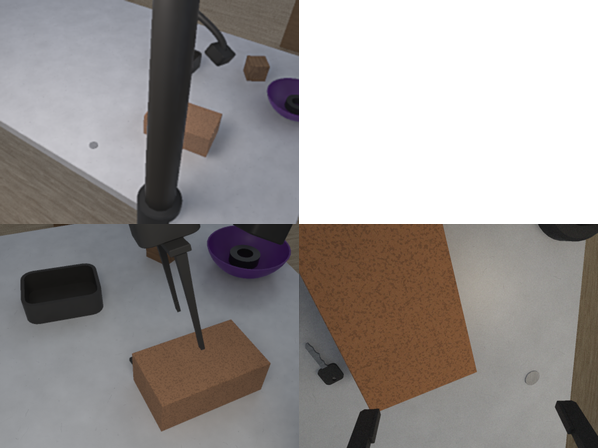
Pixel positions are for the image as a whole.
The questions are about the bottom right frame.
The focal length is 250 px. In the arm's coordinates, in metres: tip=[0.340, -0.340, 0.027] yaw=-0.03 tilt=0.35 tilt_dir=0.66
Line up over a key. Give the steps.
Key: at (325, 368)
Where the gripper would land: (427, 338)
Gap right in the image ≈ -0.087 m
Gap up in the image ≈ -0.041 m
Image right, in the arm's axes = (cos(yaw), sin(yaw)) = (cos(-0.03), sin(-0.03)) = (1.000, -0.030)
Image up, in the arm's axes = (-sin(yaw), cos(yaw)) = (0.030, 1.000)
Move = gap right × image right + gap up × image up = -0.087 × (1.000, -0.030) + (-0.041) × (0.030, 1.000) = (-0.088, -0.038) m
New position = tip + move = (0.340, -0.340) + (-0.088, -0.038) = (0.252, -0.378) m
Distance to move = √((-0.088)² + (-0.038)²) = 0.096 m
Lined up before moving (within 0.02 m)? 0.096 ≥ 0.02, so no
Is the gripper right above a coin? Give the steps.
Coin: at (532, 377)
Where the gripper would land: (427, 338)
Gap right in the image ≈ 0.145 m
Gap up in the image ≈ -0.103 m
Image right, in the arm's axes = (cos(yaw), sin(yaw)) = (cos(-0.03), sin(-0.03)) = (1.000, -0.030)
Image up, in the arm's axes = (-sin(yaw), cos(yaw)) = (0.030, 1.000)
Move = gap right × image right + gap up × image up = 0.145 × (1.000, -0.030) + (-0.103) × (0.030, 1.000) = (0.142, -0.107) m
New position = tip + move = (0.340, -0.340) + (0.142, -0.107) = (0.482, -0.447) m
Distance to move = √(0.142² + (-0.107)²) = 0.178 m
Lined up (within 0.02 m)? 0.178 ≥ 0.02, so no
